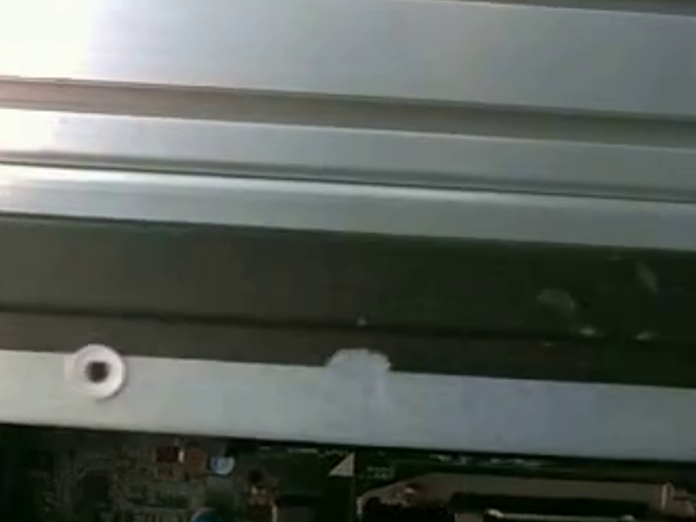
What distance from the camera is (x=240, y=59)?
241 mm

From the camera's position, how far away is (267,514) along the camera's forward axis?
0.224m

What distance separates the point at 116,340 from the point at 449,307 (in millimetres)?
29

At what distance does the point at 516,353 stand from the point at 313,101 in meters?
0.180

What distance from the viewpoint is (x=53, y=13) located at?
0.786ft

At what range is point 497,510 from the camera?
223mm

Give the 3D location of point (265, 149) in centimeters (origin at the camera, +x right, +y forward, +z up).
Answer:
(-2.4, 24.1, 3.2)

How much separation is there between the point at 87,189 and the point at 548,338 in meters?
0.193

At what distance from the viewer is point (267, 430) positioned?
0.244 ft

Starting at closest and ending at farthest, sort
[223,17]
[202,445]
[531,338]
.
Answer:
1. [531,338]
2. [202,445]
3. [223,17]

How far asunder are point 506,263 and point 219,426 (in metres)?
0.029

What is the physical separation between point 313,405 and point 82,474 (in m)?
0.170

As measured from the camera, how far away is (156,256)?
72 millimetres

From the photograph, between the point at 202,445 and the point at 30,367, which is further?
the point at 202,445

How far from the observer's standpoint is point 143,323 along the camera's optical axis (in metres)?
0.073

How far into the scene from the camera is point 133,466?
0.735 feet

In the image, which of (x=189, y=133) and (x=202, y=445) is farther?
(x=189, y=133)

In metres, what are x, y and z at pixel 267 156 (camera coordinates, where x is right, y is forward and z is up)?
(-0.023, 0.241, 0.031)

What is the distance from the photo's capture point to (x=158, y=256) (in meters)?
0.072

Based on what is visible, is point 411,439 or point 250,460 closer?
point 411,439

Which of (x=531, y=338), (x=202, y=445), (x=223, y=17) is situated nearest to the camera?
(x=531, y=338)

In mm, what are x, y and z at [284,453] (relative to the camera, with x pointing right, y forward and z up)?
(-17, 224, -51)
